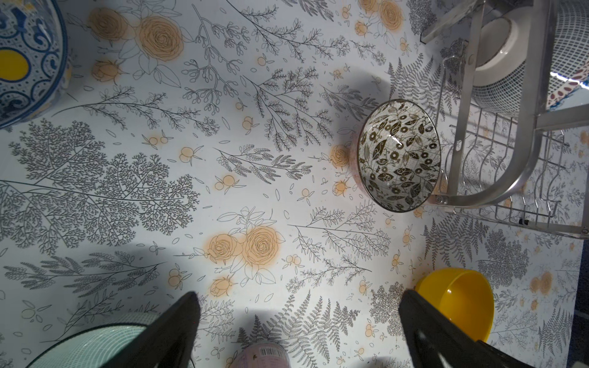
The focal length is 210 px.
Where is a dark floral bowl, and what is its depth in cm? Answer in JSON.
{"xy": [395, 147], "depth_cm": 27.9}
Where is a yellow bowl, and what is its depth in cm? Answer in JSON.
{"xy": [457, 290], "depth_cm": 31.3}
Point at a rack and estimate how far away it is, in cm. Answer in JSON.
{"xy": [504, 183], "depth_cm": 18.1}
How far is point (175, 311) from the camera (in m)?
0.082
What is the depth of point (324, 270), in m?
0.264
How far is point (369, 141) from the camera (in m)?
0.270
